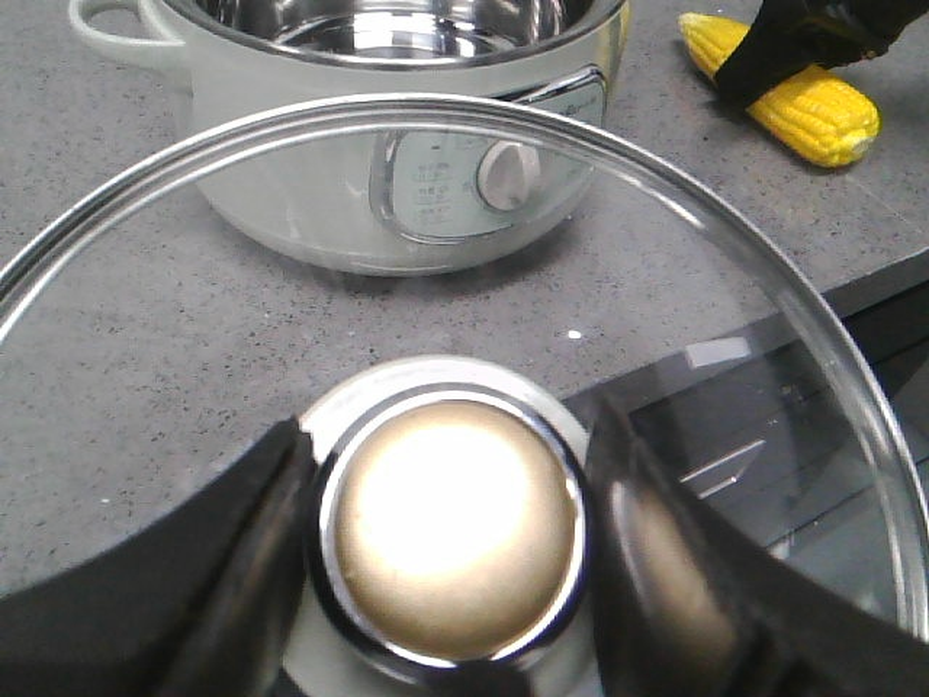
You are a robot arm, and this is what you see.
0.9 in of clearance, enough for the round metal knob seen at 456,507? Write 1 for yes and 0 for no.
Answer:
0
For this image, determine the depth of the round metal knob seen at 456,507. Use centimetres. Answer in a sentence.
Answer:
Measured from the camera, the round metal knob seen at 456,507 is 10.5 cm away.
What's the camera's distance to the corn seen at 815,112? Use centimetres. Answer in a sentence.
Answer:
The depth of the corn seen at 815,112 is 46.2 cm.
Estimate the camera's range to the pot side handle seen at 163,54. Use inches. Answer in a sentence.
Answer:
The pot side handle seen at 163,54 is at a depth of 12.2 in.
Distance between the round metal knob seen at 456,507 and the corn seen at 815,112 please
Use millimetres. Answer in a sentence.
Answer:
The distance separating the round metal knob seen at 456,507 and the corn seen at 815,112 is roughly 452 mm.
